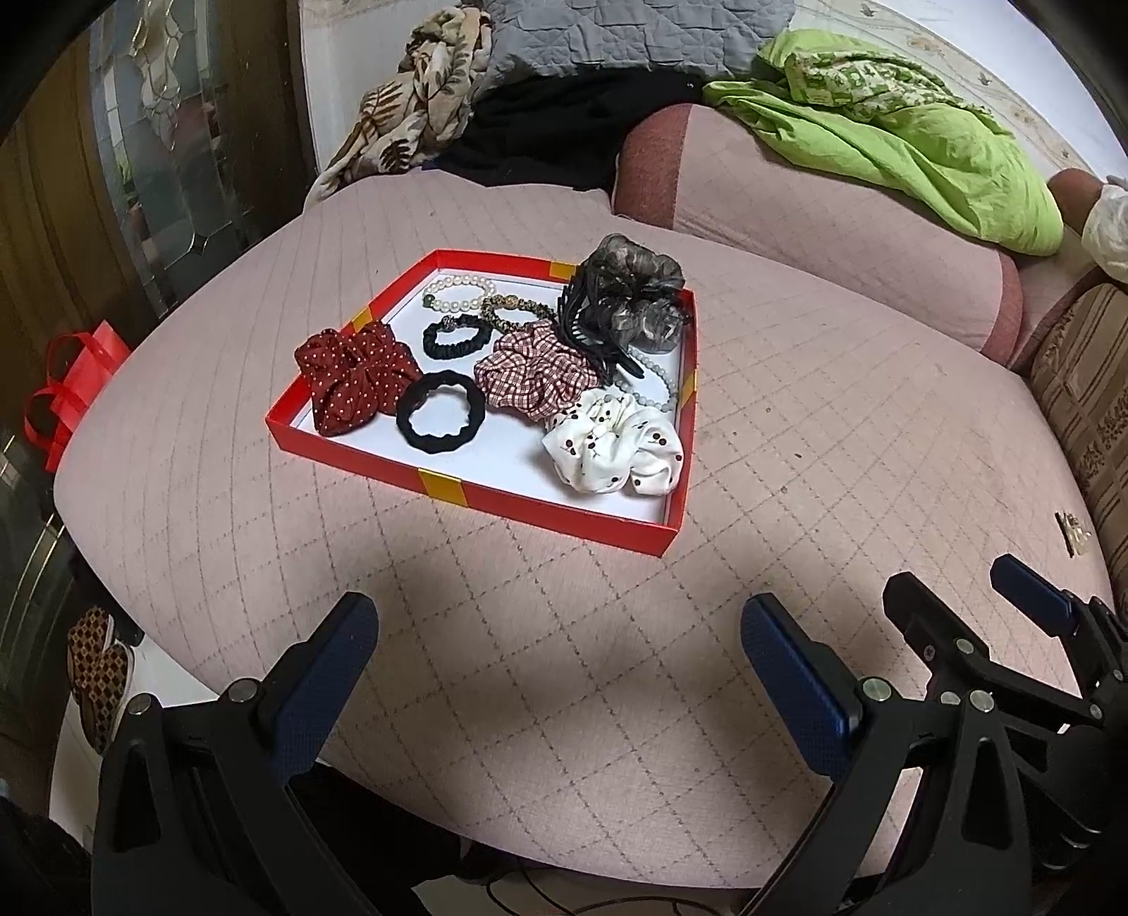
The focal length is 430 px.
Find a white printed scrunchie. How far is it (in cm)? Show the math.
Pixel: (601, 443)
Edges: (543, 438), (680, 443)
Apparent size = √((680 − 543)² + (443 − 438)²) = 137 px
True size ≈ 7.1 cm
Depth = focal length × true size / apparent size = 430 × 7.1 / 137 = 22.3 cm
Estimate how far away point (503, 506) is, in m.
0.231
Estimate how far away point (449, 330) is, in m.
0.336
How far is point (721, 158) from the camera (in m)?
0.489
